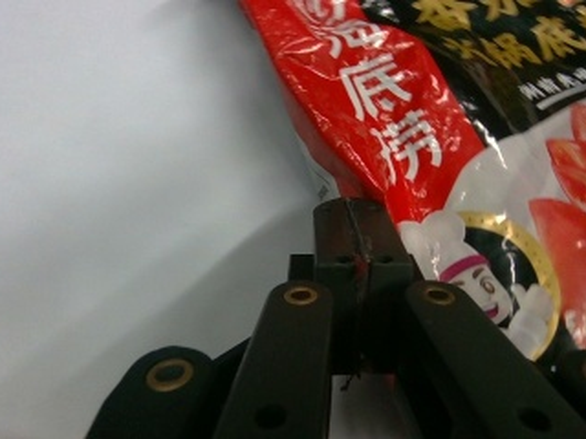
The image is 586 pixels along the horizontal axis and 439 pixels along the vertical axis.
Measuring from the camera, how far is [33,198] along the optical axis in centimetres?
12.5

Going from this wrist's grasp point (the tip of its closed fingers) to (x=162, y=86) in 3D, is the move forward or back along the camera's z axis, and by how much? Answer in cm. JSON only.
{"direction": "forward", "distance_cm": 2.6}

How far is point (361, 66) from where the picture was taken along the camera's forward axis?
98mm

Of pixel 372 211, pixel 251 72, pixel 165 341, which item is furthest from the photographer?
pixel 251 72

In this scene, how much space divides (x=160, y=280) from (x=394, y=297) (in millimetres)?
73

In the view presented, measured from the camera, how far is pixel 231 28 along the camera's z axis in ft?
0.485

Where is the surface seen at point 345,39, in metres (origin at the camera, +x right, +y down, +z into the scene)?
(0.013, -0.046, 0.100)

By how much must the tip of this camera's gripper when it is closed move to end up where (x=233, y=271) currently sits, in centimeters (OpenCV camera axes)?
(-3.2, 0.8, 0.8)

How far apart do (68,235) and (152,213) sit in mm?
25

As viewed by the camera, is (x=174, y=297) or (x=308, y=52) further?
(x=174, y=297)

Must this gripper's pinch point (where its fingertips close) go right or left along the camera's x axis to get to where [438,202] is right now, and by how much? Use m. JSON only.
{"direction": "right", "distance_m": 0.018}

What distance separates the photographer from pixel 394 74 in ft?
0.319

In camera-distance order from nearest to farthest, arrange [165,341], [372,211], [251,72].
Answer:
[372,211]
[165,341]
[251,72]

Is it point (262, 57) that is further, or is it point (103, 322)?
point (262, 57)

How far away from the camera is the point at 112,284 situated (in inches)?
4.65

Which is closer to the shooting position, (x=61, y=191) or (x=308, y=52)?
(x=308, y=52)

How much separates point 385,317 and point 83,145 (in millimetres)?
110

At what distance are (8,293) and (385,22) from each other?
132 mm

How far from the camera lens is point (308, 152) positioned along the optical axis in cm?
10.3

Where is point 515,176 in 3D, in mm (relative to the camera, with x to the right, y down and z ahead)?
(51, -10, 89)

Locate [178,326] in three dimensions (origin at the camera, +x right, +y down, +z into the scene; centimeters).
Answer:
(-3.3, 3.1, 11.6)

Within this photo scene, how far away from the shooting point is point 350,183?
0.310 feet

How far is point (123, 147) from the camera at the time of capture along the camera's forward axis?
0.131m

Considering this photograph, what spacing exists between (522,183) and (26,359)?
5.33 inches

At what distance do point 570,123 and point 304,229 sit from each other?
77 mm

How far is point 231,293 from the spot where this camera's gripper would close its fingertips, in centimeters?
3.6

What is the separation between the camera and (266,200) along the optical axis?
0.129 metres
